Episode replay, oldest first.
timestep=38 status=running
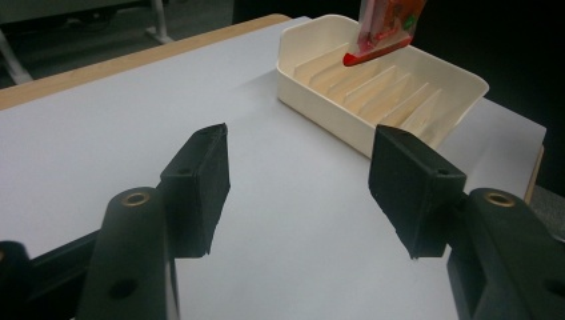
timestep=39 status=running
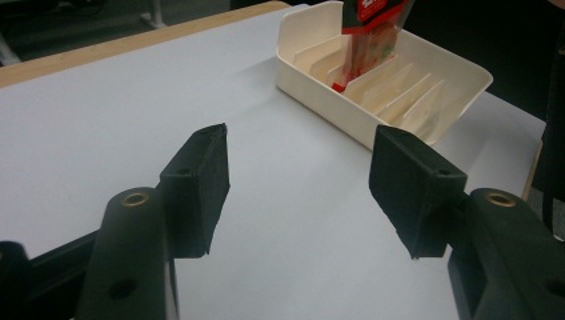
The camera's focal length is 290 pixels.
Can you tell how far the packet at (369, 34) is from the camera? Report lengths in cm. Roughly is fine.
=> 31
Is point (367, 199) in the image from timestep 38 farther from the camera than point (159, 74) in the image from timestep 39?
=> No
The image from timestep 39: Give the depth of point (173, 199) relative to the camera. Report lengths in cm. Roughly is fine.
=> 8
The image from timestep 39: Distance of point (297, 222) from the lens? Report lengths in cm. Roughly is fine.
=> 27
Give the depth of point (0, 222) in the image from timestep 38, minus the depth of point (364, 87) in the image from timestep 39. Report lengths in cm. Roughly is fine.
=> -12
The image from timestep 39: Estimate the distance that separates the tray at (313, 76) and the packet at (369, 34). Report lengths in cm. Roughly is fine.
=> 8
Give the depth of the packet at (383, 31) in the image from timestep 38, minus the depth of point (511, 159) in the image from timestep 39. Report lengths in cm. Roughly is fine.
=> -8
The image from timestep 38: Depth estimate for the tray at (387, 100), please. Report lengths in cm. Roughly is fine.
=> 39
